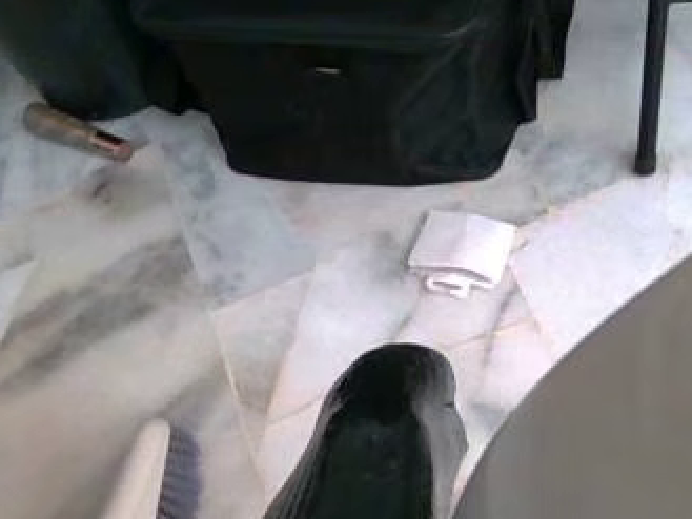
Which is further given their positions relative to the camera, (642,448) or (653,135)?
(653,135)

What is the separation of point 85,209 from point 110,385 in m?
0.242

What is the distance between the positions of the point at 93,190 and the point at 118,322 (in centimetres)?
19.4

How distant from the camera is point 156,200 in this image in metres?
1.028

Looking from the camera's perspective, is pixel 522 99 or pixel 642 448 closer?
pixel 642 448

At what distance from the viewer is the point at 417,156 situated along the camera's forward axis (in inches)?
35.78

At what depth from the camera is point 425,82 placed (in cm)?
81.2

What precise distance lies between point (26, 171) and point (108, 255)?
189mm

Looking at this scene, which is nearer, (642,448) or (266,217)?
(642,448)

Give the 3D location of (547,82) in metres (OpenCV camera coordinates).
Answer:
(0.240, -0.208, 1.024)

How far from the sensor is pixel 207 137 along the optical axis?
106.2 centimetres

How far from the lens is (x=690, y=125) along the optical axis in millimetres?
934

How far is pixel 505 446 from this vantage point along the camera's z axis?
0.070m

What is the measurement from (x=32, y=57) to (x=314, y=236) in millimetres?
393

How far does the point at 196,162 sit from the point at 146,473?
0.460 m

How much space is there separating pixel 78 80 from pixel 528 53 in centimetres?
52.9

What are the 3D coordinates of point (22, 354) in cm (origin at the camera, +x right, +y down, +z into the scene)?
(-35.8, 10.7, 96.0)

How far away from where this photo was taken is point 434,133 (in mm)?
876

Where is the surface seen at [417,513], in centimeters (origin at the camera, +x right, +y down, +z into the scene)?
(0.6, 2.1, 6.7)

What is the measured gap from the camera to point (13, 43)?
3.335ft

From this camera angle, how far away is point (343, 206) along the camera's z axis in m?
0.965
